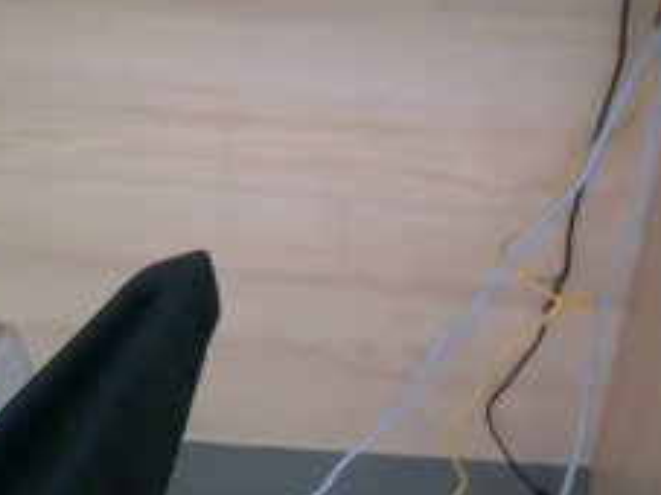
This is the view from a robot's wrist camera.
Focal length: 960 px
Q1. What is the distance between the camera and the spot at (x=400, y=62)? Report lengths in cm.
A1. 84.6 cm

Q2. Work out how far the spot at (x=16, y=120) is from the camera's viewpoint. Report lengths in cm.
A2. 97.0 cm

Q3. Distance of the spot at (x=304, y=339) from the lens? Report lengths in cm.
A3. 110.9 cm

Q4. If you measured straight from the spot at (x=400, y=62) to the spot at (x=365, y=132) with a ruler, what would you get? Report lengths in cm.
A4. 8.2 cm

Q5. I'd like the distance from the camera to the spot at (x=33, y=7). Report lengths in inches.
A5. 34.8 in

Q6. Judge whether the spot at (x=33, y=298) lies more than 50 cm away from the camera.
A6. Yep

